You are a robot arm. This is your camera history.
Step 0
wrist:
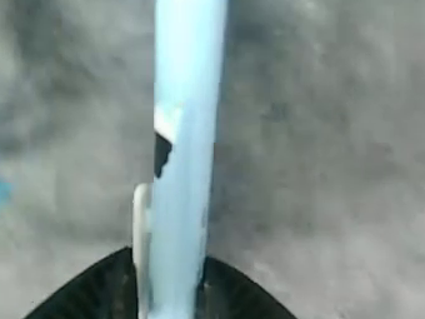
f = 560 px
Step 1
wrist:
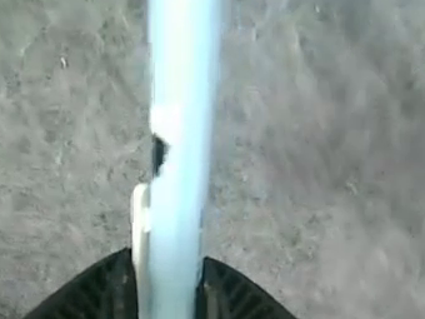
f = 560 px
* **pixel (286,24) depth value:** 16.8 cm
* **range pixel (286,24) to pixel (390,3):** 3.0 cm
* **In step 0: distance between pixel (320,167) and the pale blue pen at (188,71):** 4.0 cm
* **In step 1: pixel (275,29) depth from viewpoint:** 16.8 cm
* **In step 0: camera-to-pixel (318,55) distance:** 10.8 cm
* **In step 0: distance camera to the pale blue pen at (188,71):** 9.6 cm
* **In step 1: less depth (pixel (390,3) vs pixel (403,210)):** pixel (390,3)
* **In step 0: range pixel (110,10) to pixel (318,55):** 4.0 cm
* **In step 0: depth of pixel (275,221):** 12.7 cm
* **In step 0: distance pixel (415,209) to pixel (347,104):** 3.1 cm
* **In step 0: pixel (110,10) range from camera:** 10.4 cm
